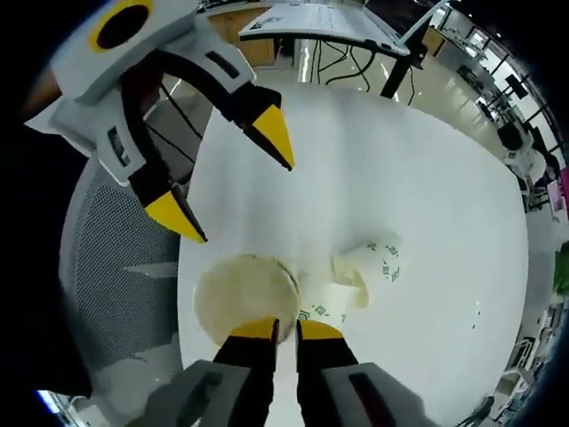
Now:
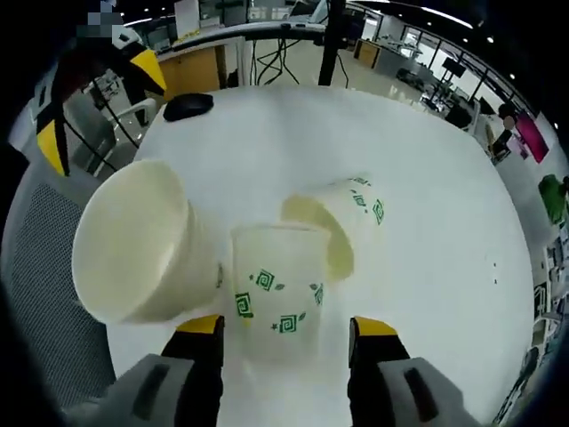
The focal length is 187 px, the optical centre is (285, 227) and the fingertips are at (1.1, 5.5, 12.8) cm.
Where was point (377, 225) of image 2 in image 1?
[393, 281]
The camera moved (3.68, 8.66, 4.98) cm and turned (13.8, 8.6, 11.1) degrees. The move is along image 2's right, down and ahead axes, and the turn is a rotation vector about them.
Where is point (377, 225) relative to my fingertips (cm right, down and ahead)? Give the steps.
Match in image 1: (393, 281)
Lens distortion: too large to triangulate
Depth by eye ≈ 13.5 cm
Right of the camera ≈ 7.3 cm
Down from the camera ≈ -0.1 cm
From the fingertips = (right, down, depth) − fingertips = (7.3, -0.1, 13.5) − (1.1, 5.5, 12.8) = (6.2, -5.6, 0.7) cm
Between the fingers? no
